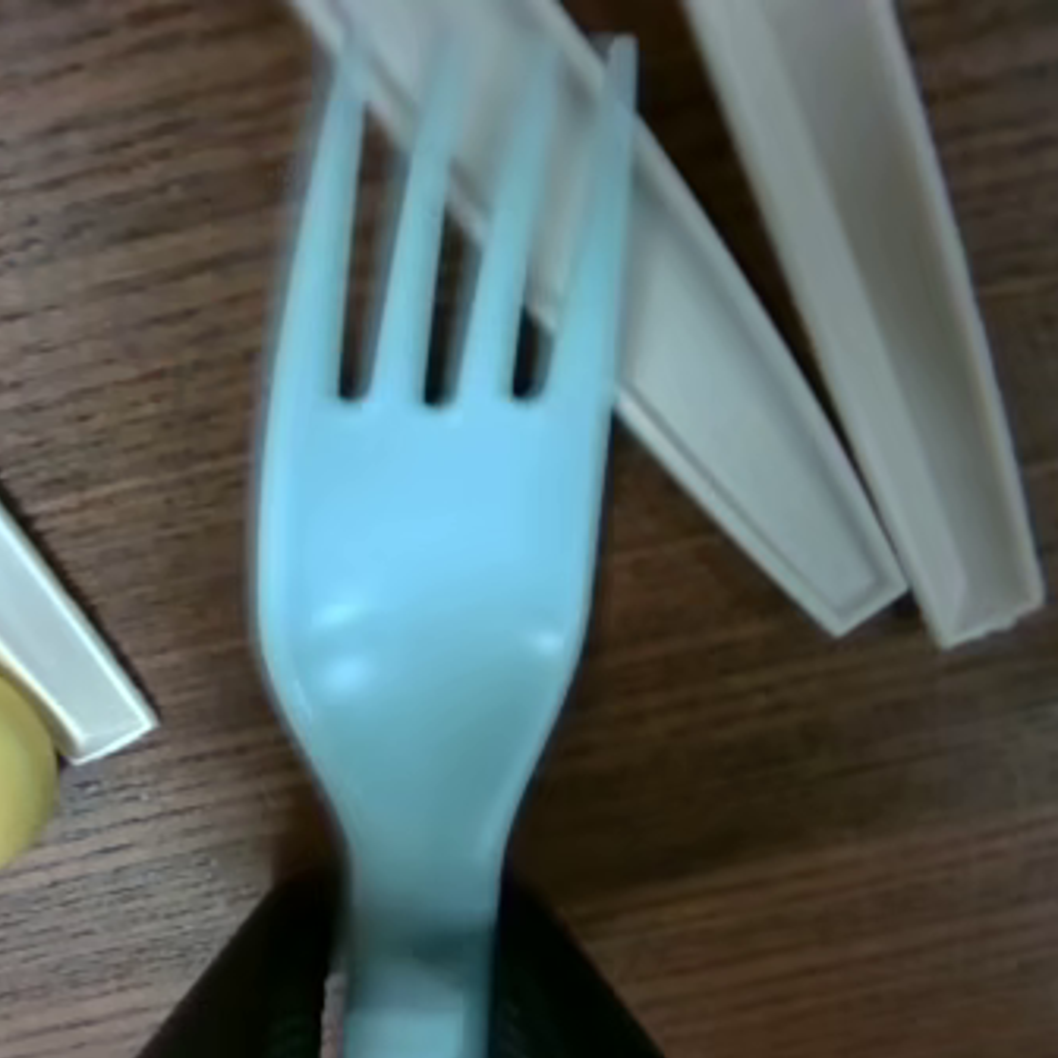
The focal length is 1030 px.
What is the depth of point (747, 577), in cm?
8.2
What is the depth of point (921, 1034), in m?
0.10
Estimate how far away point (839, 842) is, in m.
0.09
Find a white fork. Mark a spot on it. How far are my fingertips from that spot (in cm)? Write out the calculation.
Where the fingertips would meet: at (403, 931), depth ≈ 9.5 cm
White fork: at (429, 502), depth ≈ 7.4 cm
Ahead = object depth - fingertip depth = 7.4 - 9.5 = -2.1 cm
Right of the fingertips ≈ 0.2 cm
Down from the fingertips ≈ -3.9 cm
Total distance = sqrt(ahead^2 + right^2 + down^2) = sqrt((-2.1)^2 + 0.2^2 + (-3.9)^2) = 4.4 cm
